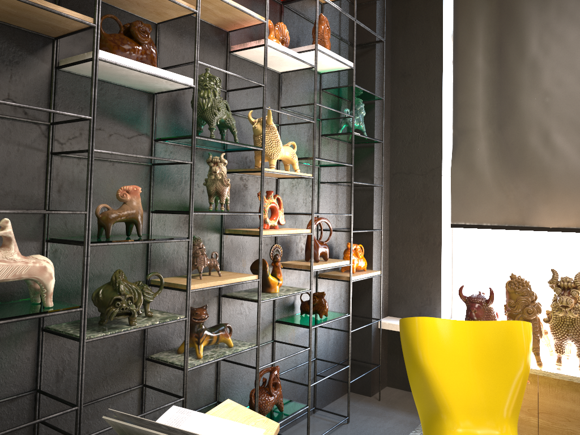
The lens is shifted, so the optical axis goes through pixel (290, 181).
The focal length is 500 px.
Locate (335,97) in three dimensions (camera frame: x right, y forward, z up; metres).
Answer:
(0.34, 3.79, 0.64)

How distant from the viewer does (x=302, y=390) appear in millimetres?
3363

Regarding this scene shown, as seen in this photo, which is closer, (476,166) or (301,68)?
(301,68)

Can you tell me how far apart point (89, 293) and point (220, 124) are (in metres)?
0.98

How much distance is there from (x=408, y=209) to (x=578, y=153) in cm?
126

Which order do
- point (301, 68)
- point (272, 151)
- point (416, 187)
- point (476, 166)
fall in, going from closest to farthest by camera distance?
point (272, 151), point (301, 68), point (476, 166), point (416, 187)

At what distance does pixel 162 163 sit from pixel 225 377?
1.26 meters

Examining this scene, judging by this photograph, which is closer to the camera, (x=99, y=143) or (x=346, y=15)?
(x=99, y=143)

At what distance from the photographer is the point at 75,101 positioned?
2.03m

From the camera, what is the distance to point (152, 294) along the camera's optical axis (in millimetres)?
2112

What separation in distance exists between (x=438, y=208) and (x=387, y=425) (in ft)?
5.26

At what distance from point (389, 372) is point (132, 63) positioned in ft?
10.6

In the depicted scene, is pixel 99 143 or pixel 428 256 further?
pixel 428 256

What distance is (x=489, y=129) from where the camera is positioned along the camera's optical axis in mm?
3735

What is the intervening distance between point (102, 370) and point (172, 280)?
465 mm

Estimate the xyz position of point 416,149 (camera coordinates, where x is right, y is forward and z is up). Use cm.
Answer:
(101, 403, 26)

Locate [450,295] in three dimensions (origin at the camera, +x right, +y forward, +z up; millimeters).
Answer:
(1292, 4031, -919)

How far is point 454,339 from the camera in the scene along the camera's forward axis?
2.49 meters

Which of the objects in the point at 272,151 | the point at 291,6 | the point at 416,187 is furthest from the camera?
the point at 416,187

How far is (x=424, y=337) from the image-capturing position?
246 cm

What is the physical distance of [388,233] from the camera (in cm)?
412

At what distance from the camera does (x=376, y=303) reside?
391 centimetres

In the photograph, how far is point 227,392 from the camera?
276 cm
